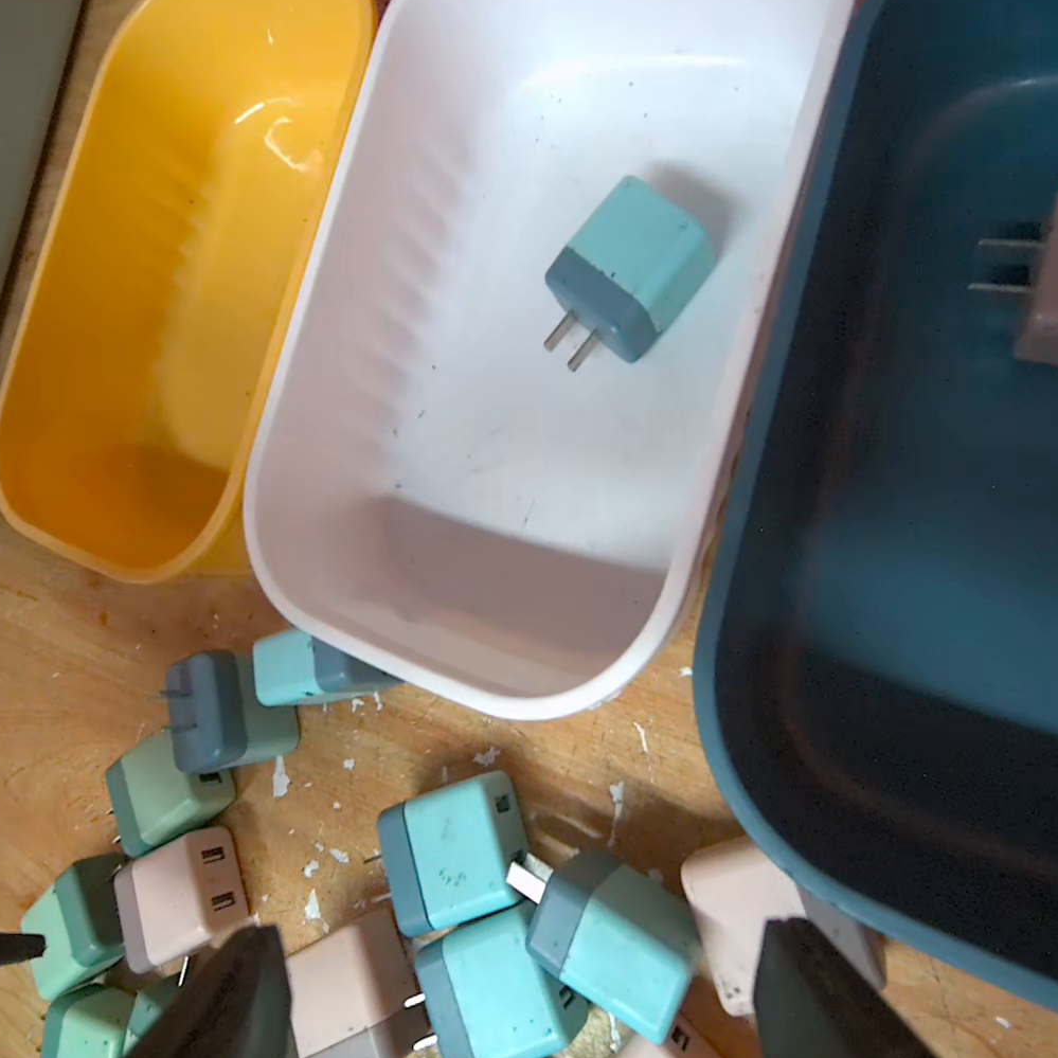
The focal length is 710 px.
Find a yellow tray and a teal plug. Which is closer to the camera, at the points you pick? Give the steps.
Yellow tray: at (235, 65), depth ≈ 35.8 cm
Teal plug: at (630, 268), depth ≈ 24.3 cm
Comparison: 24.3 < 35.8
Closer to the camera: teal plug
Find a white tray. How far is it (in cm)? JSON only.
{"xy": [482, 498], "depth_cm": 28.7}
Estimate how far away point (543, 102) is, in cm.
30.2
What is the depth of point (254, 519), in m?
0.250
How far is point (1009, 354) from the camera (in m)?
0.216
